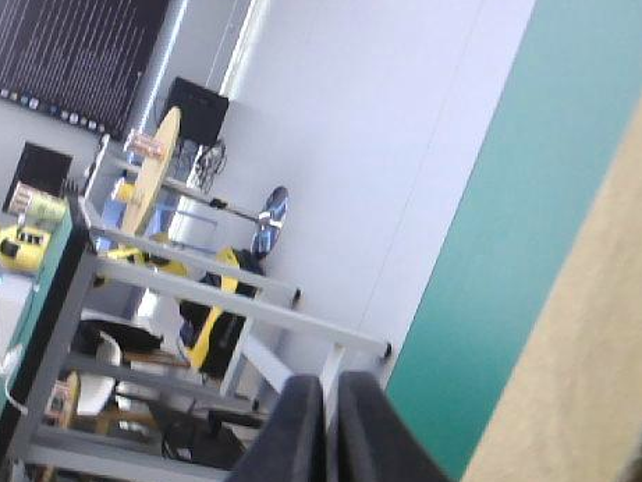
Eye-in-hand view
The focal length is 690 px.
Which is closer to where the photo was taken from, point (x=488, y=165) or point (x=38, y=179)?
1) point (x=488, y=165)
2) point (x=38, y=179)
1
Please report the distance between the lens and point (x=575, y=95).
1) 0.34 m
2) 0.20 m
3) 0.59 m
4) 1.01 m
3
Determine whether point (x=130, y=80) or point (x=22, y=354) is closer to the camera.
1) point (x=130, y=80)
2) point (x=22, y=354)
2
Quick one: depth of point (x=126, y=304)?
1) 2.32 m
2) 6.00 m
3) 3.73 m
2
Estimate the camera's range to point (x=24, y=401).
1) 2.34 m
2) 0.74 m
3) 1.31 m
4) 0.41 m
1
What is the distance between point (x=24, y=401) and point (x=22, y=354), measured point to point?
1) 0.16 m
2) 0.08 m
1
